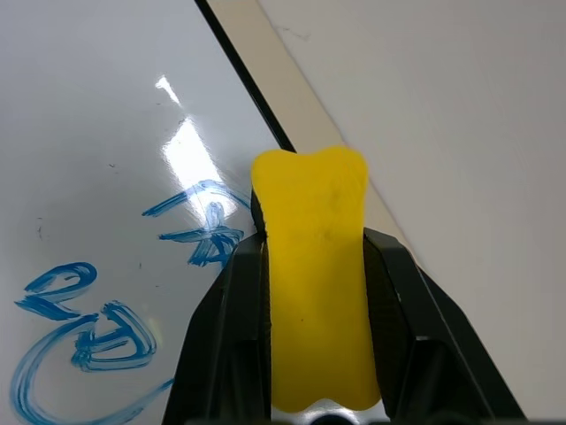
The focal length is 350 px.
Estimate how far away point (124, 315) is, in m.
0.109
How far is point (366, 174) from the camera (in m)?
0.093
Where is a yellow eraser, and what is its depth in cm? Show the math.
Pixel: (309, 194)
Edges: (308, 154), (321, 398)
Apparent span = √((321 - 308)² + (398 - 154)²) = 244 px
Actual span ≈ 6.0 cm
Depth = focal length · actual span / apparent span = 350 · 6.0 / 244 = 8.6 cm
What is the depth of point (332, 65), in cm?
14.8
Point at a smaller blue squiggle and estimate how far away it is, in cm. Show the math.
Pixel: (42, 303)
Edges: (44, 316), (67, 264)
Apparent span = √((67 - 44)² + (316 - 264)²) = 57 px
Actual span ≈ 1.7 cm
Depth = focal length · actual span / apparent span = 350 · 1.7 / 57 = 10.4 cm
